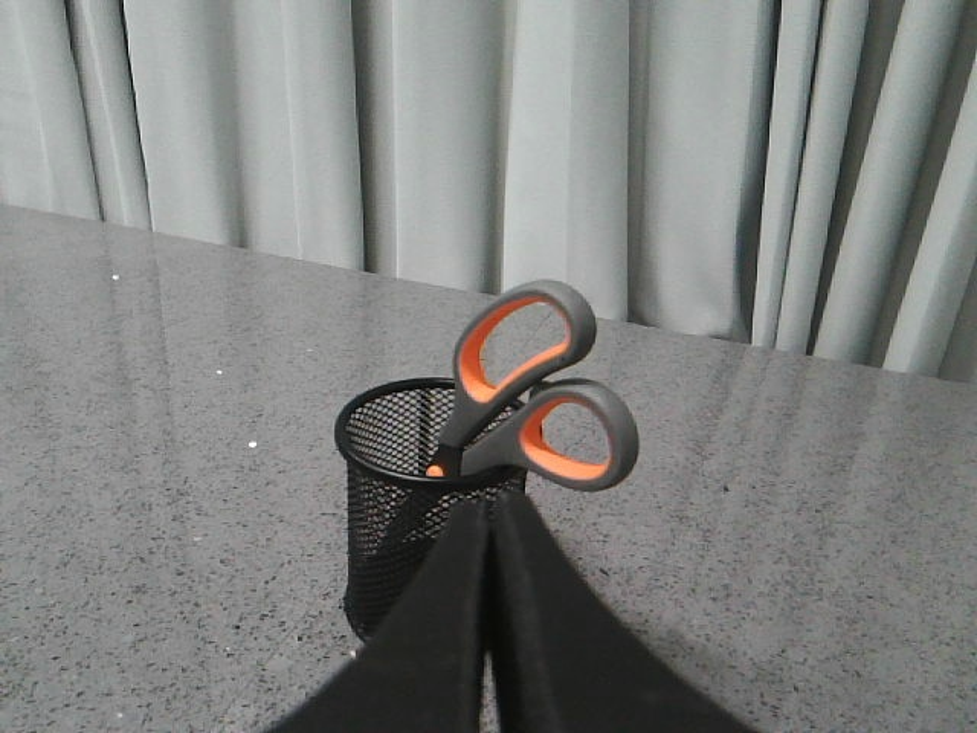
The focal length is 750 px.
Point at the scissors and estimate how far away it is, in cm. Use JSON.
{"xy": [513, 443], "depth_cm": 27.1}
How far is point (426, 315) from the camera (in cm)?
69.2
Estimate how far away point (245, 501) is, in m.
0.42
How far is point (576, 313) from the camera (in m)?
0.24
